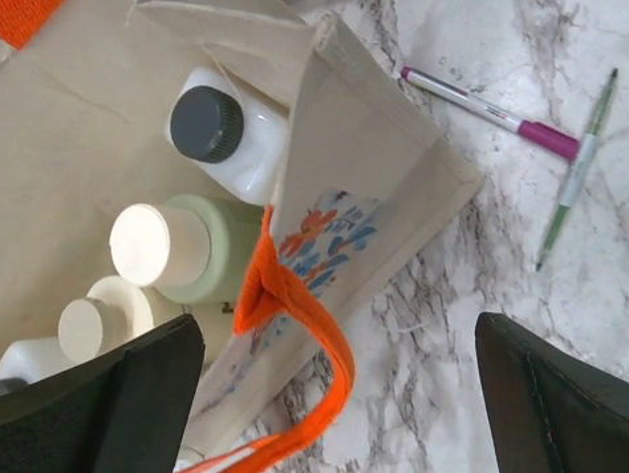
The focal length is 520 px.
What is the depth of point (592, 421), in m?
0.077
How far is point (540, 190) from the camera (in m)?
0.355
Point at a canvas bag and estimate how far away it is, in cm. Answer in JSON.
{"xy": [70, 41], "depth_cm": 25.2}
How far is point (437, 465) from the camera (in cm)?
37.8
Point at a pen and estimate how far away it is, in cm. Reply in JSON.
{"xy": [572, 188], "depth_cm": 33.9}
